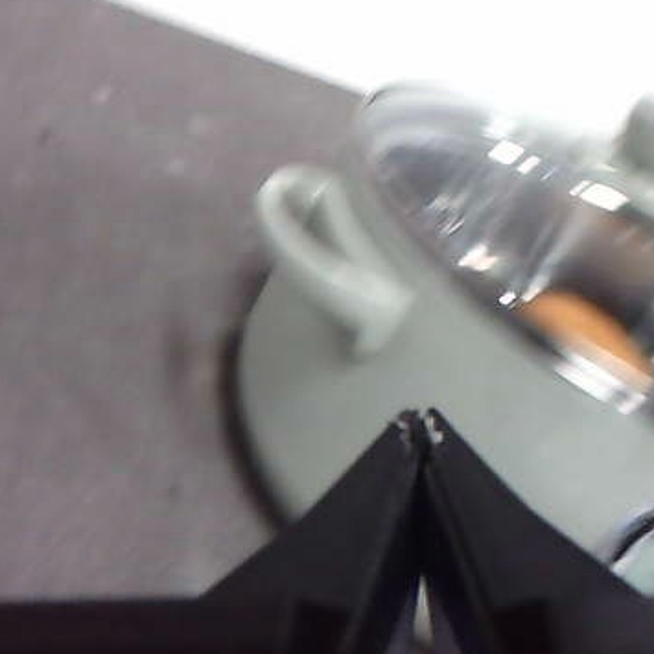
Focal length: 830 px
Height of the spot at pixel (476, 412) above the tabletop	0.108 metres
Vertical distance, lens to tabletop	0.245 metres
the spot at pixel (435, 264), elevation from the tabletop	0.136 metres
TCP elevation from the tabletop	0.167 metres
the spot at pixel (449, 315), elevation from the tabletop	0.127 metres
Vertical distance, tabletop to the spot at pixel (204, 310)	0.000 metres
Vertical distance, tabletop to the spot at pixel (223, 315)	0.000 metres
